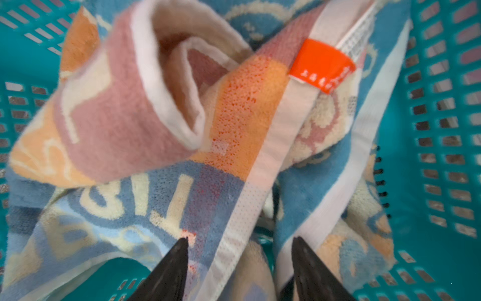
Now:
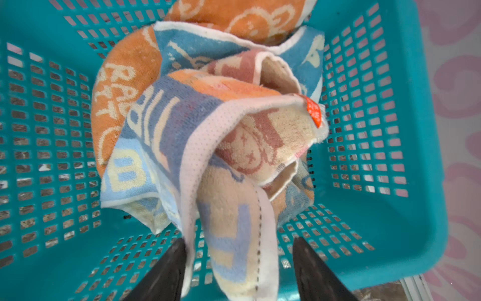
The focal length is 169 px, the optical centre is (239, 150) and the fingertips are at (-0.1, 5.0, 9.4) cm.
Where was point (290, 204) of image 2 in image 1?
[349, 276]
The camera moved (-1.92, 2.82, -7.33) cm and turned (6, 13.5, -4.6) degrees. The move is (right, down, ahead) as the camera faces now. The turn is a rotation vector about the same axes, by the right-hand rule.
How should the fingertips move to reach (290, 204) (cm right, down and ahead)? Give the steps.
Match in image 1: (349, 276)
Lens distortion: small
With the camera's turn undone = (349, 276) rotated by (-6, -13.5, 4.6) degrees = (295, 296)
Shift in y = 296 - 204 = 92 px
Pixels from centre = 296 - 150 = 146 px
Depth = (focal length × move down - pixels from centre × move ahead) / shift = (169 × 2.82 - 146 × (-7.33)) / 92 = (476.58 - (-1070.18)) / 92 = 1546.76 / 92 = 16.8 cm
Right of the camera ≈ 5.1 cm
Down from the camera ≈ 5.0 cm
From the fingertips = (right, down, depth) - fingertips = (5.1, 5.0, 16.8) - (-0.1, 5.0, 9.4) = (5.2, 0.0, 7.4) cm
If I closed now, would that point be between the fingertips? no
